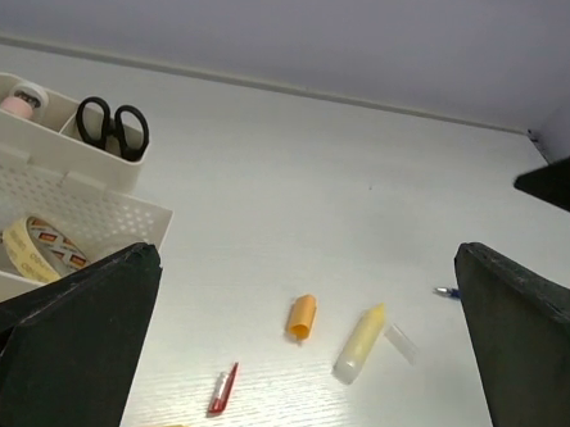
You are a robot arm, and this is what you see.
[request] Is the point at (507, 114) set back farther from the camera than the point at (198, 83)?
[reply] Yep
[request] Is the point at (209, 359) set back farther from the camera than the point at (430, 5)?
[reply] Nope
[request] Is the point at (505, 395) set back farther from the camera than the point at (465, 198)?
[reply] Nope
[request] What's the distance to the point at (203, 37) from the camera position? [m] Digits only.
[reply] 0.731
